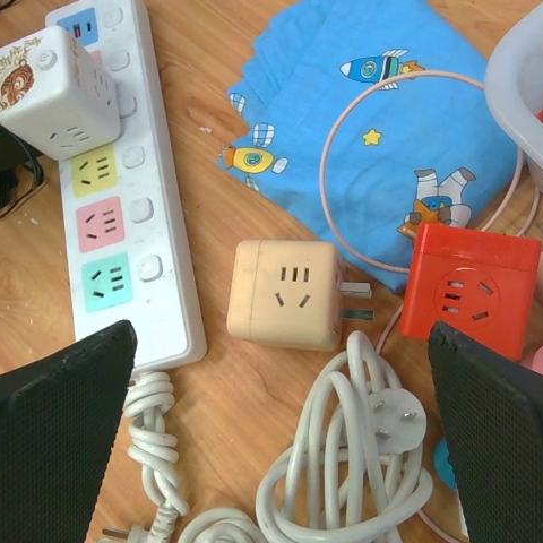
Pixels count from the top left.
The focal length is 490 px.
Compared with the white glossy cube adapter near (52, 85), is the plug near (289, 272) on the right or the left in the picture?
right
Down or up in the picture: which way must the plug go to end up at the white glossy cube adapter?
up
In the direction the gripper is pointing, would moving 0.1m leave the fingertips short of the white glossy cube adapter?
yes
